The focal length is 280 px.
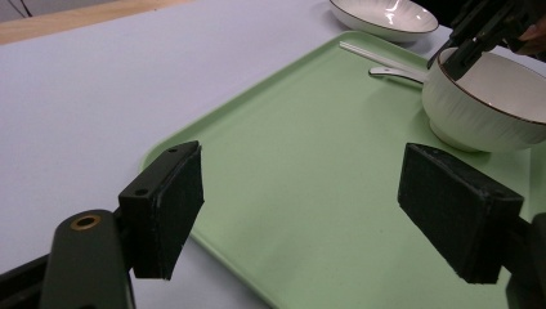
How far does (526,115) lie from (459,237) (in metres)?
0.278

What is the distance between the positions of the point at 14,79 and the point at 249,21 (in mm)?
283

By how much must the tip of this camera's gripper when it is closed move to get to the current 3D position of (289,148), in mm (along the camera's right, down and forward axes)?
(4, -7, 130)

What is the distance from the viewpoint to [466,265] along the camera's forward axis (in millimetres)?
71

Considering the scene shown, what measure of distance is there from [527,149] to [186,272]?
1.146 ft

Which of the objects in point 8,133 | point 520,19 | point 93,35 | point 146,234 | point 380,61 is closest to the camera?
point 146,234

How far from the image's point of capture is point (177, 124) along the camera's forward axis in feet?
0.807

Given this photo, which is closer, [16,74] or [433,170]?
[433,170]

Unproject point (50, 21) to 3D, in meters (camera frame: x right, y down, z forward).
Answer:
(-0.293, -0.176, 0.365)

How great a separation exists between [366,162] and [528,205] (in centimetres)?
14.2

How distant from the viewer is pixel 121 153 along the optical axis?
21.6cm

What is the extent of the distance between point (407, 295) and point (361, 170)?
9.8 centimetres

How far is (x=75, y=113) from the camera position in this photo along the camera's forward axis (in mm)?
238

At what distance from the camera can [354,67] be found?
1.166 feet

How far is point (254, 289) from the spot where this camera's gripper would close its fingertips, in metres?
0.085

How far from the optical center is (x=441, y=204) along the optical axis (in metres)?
0.081

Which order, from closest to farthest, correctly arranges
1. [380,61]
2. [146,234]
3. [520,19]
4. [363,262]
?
[146,234] → [363,262] → [520,19] → [380,61]

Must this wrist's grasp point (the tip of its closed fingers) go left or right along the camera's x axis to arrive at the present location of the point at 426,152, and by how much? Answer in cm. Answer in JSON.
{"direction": "right", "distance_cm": 3.9}

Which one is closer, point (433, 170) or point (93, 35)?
point (433, 170)

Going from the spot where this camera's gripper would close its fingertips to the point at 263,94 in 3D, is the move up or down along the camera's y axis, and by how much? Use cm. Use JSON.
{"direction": "up", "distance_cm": 6.3}

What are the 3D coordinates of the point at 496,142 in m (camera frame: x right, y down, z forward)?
(0.187, -0.010, 0.232)

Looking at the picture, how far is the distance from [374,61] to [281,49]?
12.6cm

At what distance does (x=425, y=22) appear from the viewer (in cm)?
46.3

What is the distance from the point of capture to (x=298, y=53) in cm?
36.3

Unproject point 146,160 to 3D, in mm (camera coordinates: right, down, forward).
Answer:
(-90, 4, 197)

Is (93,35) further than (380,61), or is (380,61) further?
(380,61)

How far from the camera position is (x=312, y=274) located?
0.171 m
